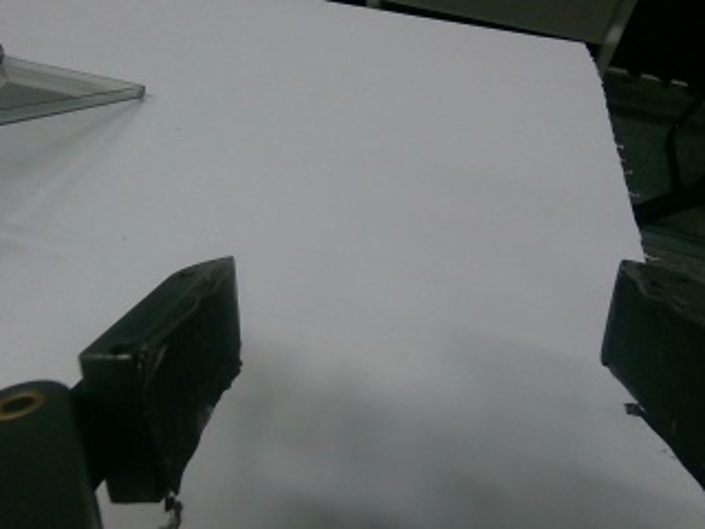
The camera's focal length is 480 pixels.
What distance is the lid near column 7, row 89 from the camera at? The lid near column 7, row 89 sits about 23.5 centimetres away.
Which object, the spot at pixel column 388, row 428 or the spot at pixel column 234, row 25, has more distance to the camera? Probably the spot at pixel column 234, row 25.
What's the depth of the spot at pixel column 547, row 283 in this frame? Looks like 17.3 centimetres.
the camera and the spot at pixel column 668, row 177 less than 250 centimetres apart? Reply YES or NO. YES
